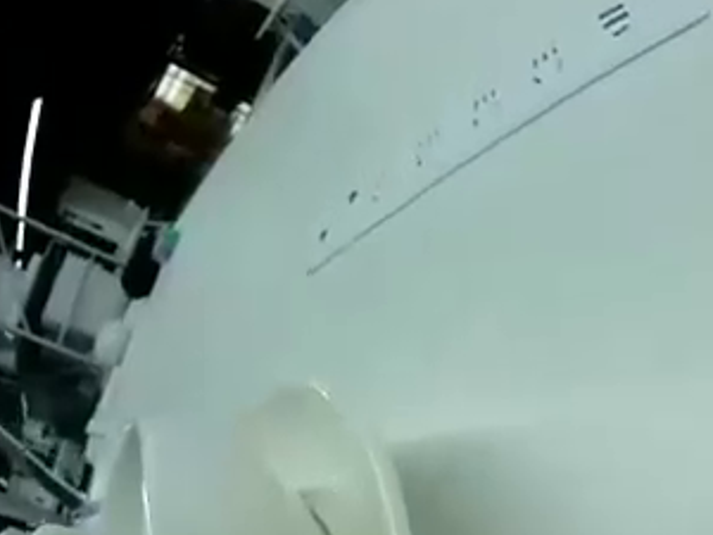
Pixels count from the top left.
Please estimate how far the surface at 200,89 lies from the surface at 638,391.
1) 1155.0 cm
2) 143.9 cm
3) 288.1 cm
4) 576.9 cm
4)
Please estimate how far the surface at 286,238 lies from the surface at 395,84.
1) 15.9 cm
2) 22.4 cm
1)
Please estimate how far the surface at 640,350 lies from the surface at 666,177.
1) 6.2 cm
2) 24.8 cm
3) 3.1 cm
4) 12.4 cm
1)
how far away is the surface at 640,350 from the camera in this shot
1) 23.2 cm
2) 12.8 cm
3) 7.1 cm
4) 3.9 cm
2)
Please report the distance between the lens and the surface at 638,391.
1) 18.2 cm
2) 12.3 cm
2)
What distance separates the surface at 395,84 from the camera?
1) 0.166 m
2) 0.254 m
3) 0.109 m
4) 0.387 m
4)
